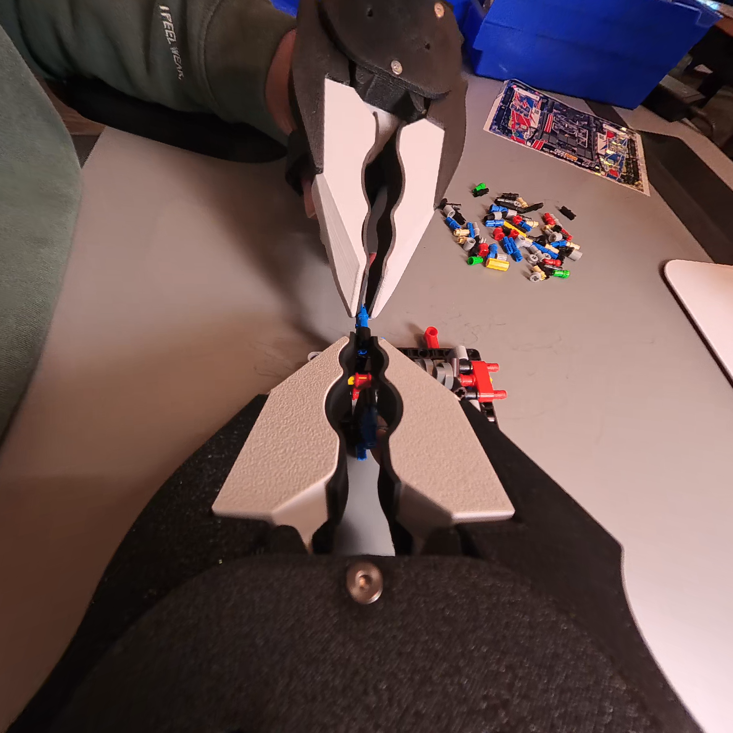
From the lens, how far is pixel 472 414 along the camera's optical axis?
8.9cm

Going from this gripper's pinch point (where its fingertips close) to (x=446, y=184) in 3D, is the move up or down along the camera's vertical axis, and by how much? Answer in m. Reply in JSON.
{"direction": "up", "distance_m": 0.080}

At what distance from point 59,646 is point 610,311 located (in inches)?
14.32

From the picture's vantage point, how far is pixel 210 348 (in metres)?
0.174

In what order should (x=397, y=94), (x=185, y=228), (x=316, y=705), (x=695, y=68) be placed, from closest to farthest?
(x=316, y=705)
(x=397, y=94)
(x=185, y=228)
(x=695, y=68)

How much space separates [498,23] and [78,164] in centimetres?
48.4

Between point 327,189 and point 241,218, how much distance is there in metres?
0.119

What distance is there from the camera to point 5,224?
15.0 centimetres

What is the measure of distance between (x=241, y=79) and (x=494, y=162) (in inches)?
9.97

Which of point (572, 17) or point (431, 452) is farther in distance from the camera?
point (572, 17)

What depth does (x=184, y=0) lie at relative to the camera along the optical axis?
7.35 inches

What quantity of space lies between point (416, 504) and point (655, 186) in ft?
1.659

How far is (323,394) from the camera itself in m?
0.095

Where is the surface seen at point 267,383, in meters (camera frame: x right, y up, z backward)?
(-0.055, -0.009, -0.170)

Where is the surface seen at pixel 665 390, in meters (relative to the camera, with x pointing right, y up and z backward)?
(0.211, -0.017, -0.217)

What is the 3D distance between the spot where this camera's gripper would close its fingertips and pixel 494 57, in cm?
49.9

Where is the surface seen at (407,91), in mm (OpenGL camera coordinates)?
(20, 133, -149)

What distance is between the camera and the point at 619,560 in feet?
0.511

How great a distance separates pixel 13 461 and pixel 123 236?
0.142 m

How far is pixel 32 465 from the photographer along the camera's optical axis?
0.440 feet

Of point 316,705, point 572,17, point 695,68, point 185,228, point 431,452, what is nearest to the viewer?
point 316,705

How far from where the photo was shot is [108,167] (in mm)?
226

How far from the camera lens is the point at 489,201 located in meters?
0.291

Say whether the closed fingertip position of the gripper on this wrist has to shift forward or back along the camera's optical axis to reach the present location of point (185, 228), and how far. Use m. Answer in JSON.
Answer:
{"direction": "forward", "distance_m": 0.059}

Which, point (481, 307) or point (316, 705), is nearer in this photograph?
point (316, 705)

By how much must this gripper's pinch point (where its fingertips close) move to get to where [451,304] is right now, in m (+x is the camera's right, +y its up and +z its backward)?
(0.061, 0.030, -0.068)
